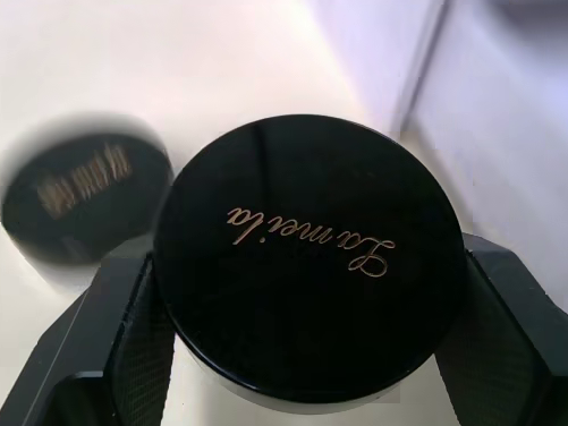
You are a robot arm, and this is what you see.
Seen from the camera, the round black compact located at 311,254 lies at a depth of 73 millimetres.
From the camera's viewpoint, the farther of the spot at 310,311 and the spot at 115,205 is the spot at 115,205.
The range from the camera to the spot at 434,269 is 73 millimetres.
